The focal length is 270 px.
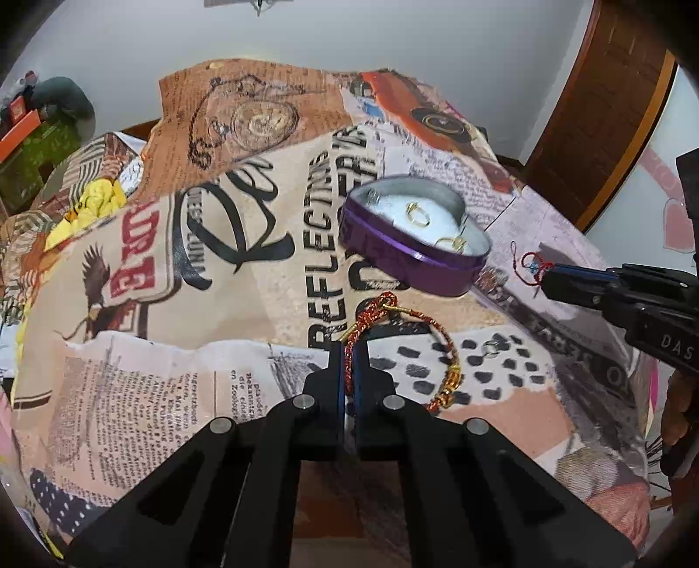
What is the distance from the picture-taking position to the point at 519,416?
0.349ft

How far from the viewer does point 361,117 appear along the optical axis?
1.304ft

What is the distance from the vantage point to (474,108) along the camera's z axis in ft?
4.466

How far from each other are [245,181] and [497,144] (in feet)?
6.991

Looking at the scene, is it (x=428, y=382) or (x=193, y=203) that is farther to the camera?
(x=193, y=203)

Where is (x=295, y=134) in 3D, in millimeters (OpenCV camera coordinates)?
(-94, -254, 409)

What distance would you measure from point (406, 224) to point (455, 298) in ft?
0.196

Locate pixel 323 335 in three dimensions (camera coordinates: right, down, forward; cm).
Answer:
(-1.4, 2.9, 14.4)

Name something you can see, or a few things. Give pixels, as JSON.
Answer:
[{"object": "red-gold braided bracelet", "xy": [406, 345]}]

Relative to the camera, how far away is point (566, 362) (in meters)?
0.133

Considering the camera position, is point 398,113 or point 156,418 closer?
point 156,418

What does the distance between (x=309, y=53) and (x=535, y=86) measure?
158.2 cm

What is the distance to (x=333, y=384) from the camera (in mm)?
90

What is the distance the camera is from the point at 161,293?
0.147 meters

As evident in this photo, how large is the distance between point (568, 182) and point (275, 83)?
196.6 cm

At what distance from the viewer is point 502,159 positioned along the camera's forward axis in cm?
177.0

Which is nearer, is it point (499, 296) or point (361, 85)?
point (499, 296)

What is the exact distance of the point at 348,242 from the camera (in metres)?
0.183
